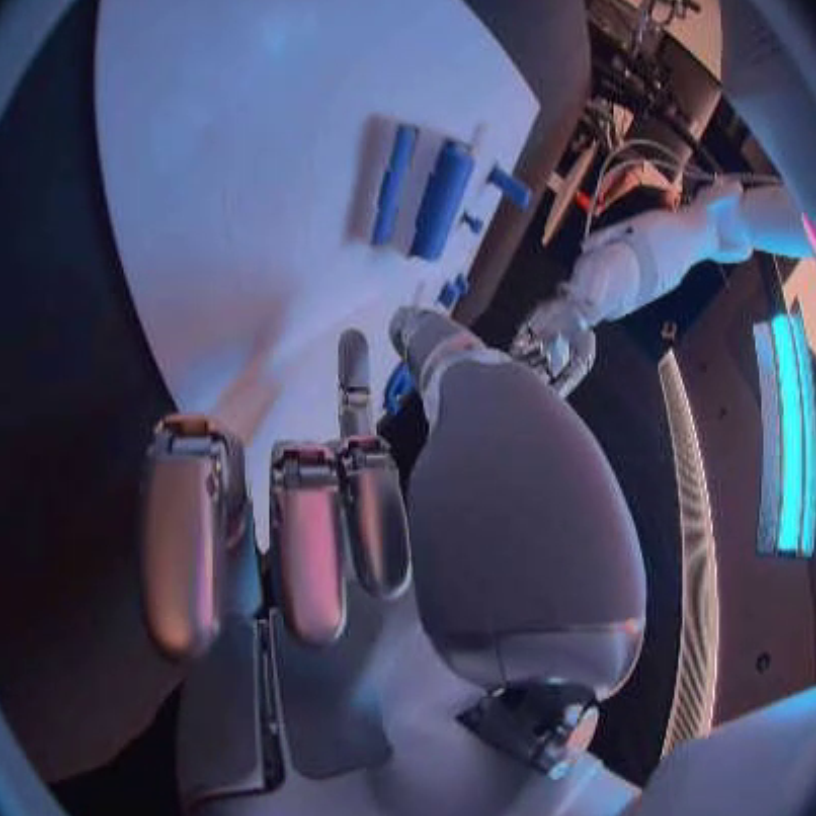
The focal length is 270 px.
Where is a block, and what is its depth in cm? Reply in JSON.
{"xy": [438, 199], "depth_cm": 14.0}
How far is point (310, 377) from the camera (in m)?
0.184
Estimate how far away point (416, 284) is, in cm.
24.8
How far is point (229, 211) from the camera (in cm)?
7.4
